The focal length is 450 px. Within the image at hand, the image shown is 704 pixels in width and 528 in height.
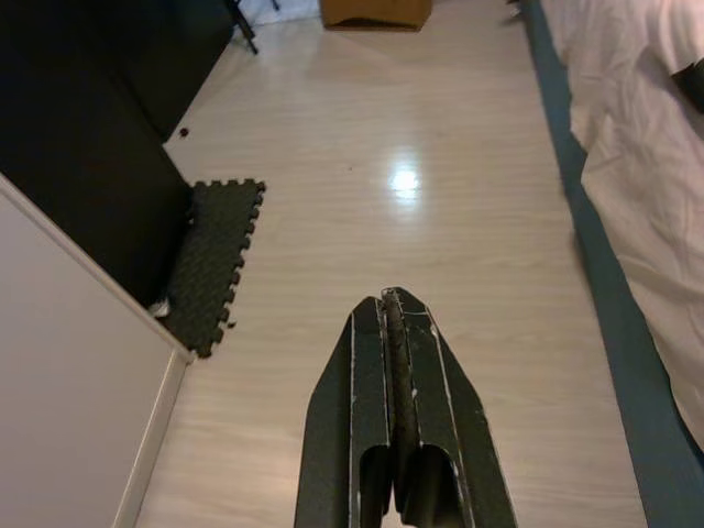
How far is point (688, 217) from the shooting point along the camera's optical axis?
1.837 ft

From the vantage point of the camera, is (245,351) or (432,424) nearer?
(432,424)

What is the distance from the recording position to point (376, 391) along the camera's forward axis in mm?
75

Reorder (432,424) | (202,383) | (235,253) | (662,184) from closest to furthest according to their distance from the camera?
1. (432,424)
2. (662,184)
3. (202,383)
4. (235,253)

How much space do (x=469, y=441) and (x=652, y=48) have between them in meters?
0.782

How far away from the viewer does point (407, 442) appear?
0.222 ft

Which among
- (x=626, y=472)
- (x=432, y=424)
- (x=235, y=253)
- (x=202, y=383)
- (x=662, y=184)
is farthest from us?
(x=235, y=253)

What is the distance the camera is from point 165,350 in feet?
2.924

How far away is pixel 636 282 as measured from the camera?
2.126 ft

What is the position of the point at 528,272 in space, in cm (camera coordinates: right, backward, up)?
(36.9, -97.6, -1.8)

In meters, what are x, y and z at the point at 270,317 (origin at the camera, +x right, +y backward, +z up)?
(-0.200, -1.019, -0.121)

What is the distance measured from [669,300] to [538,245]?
45.1 cm

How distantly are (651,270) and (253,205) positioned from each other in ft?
3.087

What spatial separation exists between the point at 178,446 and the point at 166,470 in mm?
46

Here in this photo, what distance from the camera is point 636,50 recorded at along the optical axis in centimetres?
68.7

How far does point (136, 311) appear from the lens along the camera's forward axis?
2.626ft

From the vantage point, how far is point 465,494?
0.197ft

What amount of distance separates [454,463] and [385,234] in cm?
104.8

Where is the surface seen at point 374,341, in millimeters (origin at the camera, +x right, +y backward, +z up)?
(3, -84, -15)

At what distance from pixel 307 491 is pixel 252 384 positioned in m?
0.922

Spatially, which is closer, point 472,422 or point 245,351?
point 472,422

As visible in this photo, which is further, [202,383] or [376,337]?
[202,383]

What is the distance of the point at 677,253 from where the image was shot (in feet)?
1.849
